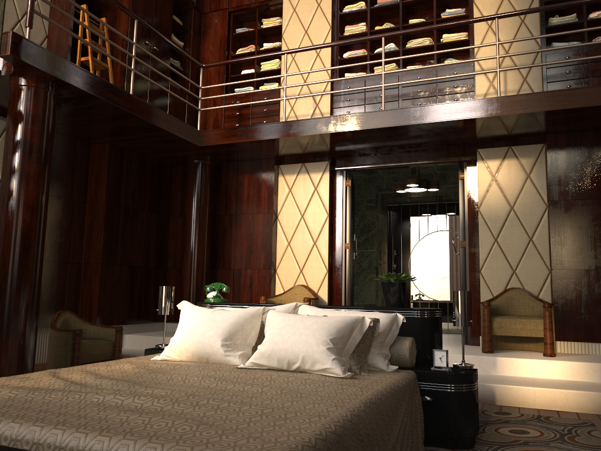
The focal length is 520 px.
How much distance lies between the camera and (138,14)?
545 cm

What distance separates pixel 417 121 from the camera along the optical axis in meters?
4.52

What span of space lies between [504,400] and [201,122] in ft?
14.8

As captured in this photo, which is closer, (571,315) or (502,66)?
(571,315)

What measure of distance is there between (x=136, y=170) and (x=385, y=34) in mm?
2918

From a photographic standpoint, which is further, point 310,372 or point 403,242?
point 403,242

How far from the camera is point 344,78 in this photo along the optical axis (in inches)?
192

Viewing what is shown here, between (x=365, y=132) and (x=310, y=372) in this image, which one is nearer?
(x=310, y=372)

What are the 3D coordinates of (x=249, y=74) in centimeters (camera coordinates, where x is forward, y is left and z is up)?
(629, 61, 182)

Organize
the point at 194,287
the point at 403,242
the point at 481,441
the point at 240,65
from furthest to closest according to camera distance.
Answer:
the point at 403,242 → the point at 240,65 → the point at 194,287 → the point at 481,441

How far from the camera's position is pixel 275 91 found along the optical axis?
6029 mm

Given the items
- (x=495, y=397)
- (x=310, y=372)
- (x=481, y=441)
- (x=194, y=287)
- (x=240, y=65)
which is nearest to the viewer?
(x=310, y=372)

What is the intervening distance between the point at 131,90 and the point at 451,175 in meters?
4.05

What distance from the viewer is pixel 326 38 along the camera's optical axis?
5799mm

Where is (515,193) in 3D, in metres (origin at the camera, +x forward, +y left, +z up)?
(4.83, -1.99, 0.29)

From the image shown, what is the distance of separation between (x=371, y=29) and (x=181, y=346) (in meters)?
4.51

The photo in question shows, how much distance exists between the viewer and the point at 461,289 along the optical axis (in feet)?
16.7

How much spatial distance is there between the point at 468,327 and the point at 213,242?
2.85 metres

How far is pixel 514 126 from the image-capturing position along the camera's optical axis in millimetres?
4521

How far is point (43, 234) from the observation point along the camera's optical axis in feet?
12.1

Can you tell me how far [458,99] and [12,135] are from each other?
3.96 m

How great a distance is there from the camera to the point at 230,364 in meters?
2.43

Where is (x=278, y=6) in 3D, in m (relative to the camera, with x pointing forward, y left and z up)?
(6.26, 0.26, 2.63)
